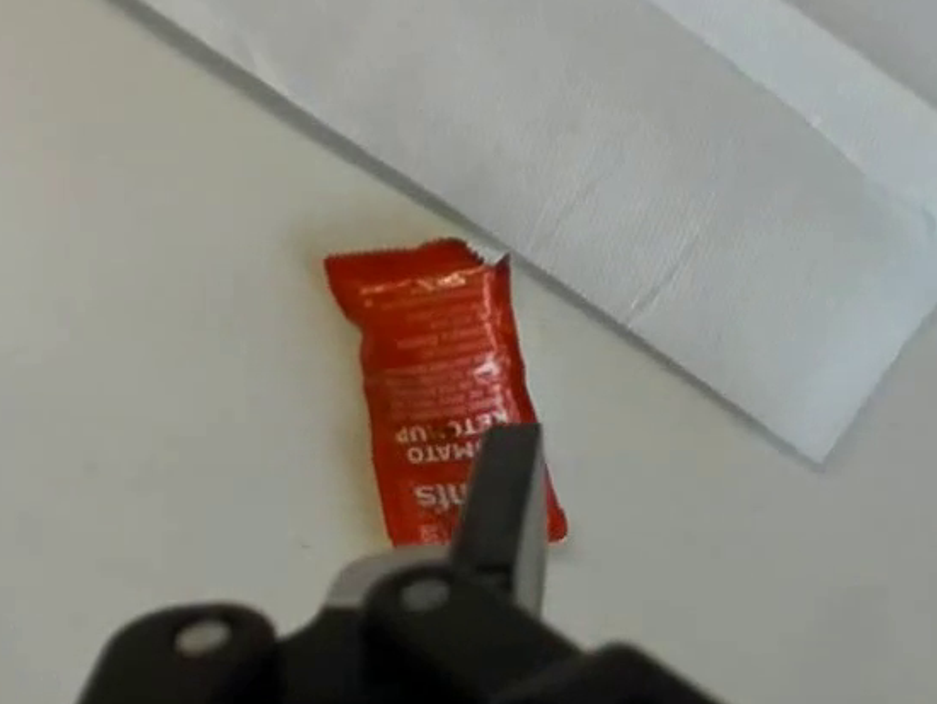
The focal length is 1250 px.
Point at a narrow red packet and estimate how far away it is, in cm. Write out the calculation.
Location: (426, 297)
Edges: (368, 404), (522, 367)
Size in the image = √((522 − 368)² + (404 − 367)²) = 158 px
Real size ≈ 3.3 cm
Depth = focal length × real size / size in the image = 1250 × 3.3 / 158 = 26.1 cm
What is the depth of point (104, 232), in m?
0.261
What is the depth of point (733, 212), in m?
0.259
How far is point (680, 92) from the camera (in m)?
0.254
